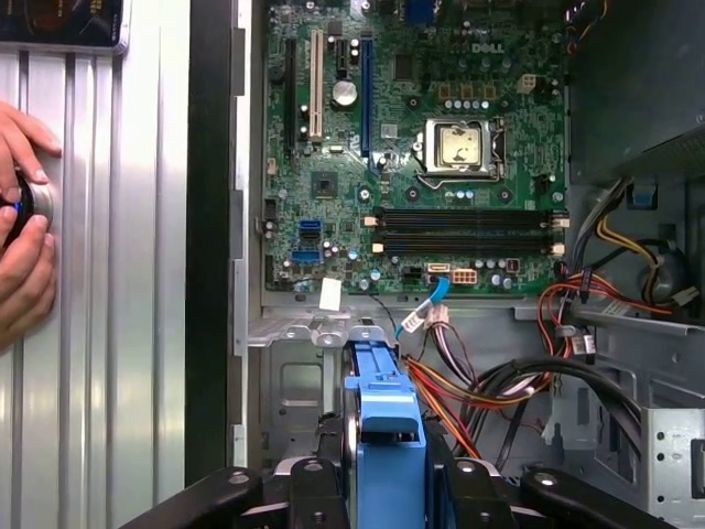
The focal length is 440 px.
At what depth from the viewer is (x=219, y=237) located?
0.648 feet

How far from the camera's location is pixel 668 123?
25.4 centimetres

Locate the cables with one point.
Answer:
(474, 395)

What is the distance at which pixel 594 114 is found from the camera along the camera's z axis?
0.332m

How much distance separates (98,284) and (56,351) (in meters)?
0.067

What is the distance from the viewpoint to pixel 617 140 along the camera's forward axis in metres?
0.303

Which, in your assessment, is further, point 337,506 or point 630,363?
point 630,363

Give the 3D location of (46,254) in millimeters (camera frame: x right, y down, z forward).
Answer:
(-252, -13, 356)

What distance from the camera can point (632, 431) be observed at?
246 mm

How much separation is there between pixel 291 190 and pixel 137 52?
18.4cm

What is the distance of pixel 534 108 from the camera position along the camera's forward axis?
14.19 inches

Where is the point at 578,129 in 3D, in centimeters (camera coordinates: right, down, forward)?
(18.7, -11.5, 35.6)

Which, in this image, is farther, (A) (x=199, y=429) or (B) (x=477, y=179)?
(B) (x=477, y=179)

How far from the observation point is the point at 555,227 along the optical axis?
34.6cm

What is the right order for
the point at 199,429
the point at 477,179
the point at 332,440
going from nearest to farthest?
the point at 332,440, the point at 199,429, the point at 477,179

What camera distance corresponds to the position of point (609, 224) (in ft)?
1.208

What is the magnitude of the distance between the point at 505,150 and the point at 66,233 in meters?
0.377

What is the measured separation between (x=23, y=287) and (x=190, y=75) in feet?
0.825
